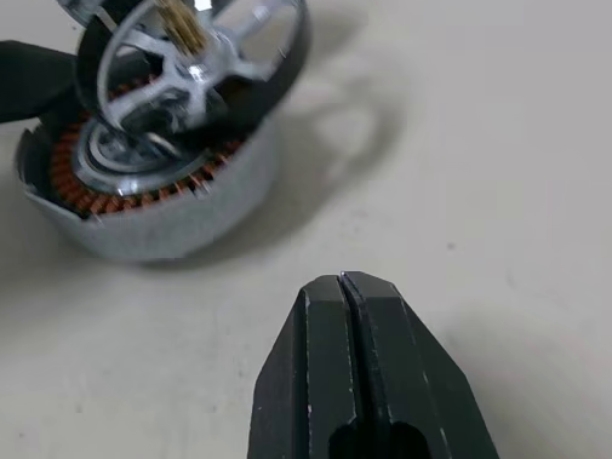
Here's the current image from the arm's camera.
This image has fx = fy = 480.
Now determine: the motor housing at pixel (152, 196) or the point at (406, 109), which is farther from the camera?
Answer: That would be the point at (406, 109).
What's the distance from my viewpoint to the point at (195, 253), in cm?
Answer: Somewhere near 18.1 cm.
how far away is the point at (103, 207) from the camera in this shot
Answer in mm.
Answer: It's roughly 162 mm from the lens.
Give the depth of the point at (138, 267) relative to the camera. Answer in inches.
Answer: The camera is 7.2 in from the point at (138, 267).
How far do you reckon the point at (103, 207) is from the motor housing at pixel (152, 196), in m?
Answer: That's roughly 0.018 m.
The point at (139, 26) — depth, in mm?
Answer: The point at (139, 26) sits about 164 mm away.
